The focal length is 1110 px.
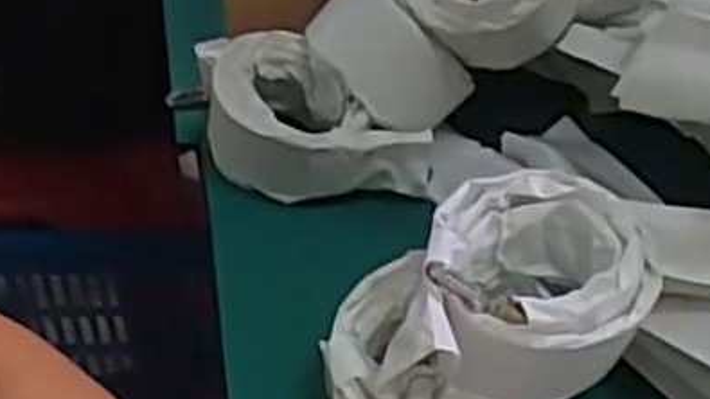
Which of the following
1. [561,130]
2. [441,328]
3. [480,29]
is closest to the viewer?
[441,328]

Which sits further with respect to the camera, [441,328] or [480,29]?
[480,29]

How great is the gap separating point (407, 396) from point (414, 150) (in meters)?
0.197

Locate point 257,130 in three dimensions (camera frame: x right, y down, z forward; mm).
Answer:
(-53, -37, 606)

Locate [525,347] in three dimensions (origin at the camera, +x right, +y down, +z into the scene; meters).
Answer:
(0.067, 0.058, 0.432)

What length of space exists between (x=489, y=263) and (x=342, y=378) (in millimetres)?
81

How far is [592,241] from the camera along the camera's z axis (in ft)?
1.549

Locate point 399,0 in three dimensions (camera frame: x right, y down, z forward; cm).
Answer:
(2.4, -10.9, 61.9)

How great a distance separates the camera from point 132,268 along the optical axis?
1.079m

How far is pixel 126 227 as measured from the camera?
1.067 metres

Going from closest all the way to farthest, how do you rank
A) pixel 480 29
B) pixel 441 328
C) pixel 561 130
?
1. pixel 441 328
2. pixel 480 29
3. pixel 561 130

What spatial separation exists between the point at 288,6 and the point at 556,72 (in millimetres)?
168

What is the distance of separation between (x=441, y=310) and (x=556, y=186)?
0.285ft

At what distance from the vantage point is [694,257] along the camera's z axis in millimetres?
480

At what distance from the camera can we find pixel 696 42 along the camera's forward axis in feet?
1.652

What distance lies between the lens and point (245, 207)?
64.3 centimetres

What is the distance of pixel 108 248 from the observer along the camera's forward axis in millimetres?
1082

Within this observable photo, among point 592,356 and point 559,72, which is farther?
point 559,72

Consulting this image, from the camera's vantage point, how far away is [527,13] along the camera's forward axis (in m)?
0.570

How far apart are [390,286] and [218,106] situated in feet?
0.587

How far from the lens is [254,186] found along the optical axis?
635 millimetres

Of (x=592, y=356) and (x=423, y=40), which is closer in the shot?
(x=592, y=356)

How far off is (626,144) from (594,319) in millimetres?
245
